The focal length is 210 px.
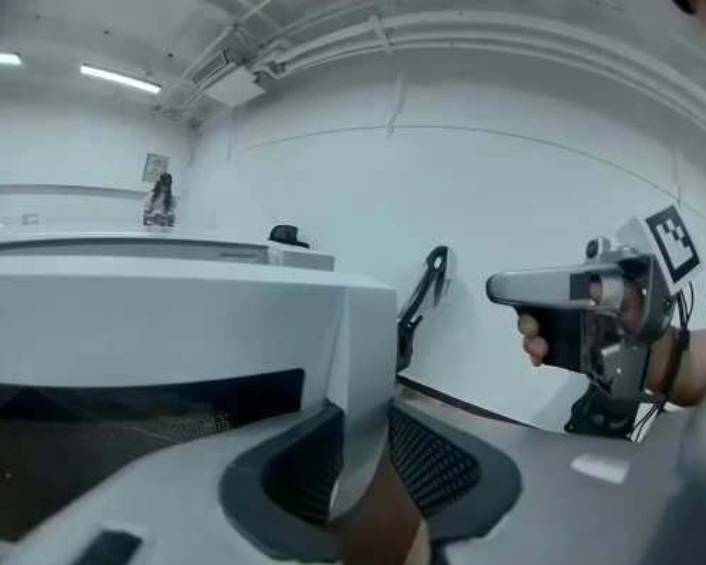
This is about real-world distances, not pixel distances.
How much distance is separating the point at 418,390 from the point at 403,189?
1.671 m

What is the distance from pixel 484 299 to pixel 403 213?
2.972ft

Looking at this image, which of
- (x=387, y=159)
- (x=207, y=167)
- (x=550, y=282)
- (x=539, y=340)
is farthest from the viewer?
(x=207, y=167)

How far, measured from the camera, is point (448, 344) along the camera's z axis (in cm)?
151.4

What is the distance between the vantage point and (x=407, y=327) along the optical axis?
1316 mm

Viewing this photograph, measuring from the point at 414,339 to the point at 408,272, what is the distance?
1.765ft

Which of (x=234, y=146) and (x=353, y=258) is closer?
(x=353, y=258)

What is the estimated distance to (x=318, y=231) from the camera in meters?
2.073

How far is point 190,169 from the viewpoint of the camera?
3.558 metres

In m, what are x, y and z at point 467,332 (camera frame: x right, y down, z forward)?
(0.849, 0.359, 1.448)

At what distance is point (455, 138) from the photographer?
1.437m

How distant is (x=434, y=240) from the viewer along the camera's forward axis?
5.113 feet

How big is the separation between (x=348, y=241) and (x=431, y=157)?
0.988 m

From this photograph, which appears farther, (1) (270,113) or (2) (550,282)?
(1) (270,113)

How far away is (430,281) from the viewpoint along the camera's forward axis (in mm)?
1203

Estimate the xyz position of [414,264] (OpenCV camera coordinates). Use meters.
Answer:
(0.480, -0.148, 1.637)

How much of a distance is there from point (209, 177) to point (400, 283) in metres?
3.695

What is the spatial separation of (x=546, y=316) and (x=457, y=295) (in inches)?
57.65

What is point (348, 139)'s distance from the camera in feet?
6.207

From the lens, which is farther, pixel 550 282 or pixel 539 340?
pixel 539 340

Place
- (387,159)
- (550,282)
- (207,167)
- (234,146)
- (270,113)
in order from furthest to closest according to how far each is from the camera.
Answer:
(207,167), (234,146), (270,113), (387,159), (550,282)

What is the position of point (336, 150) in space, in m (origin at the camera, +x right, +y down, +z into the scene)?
(-0.162, -1.299, 1.953)

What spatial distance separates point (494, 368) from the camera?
134.6 centimetres
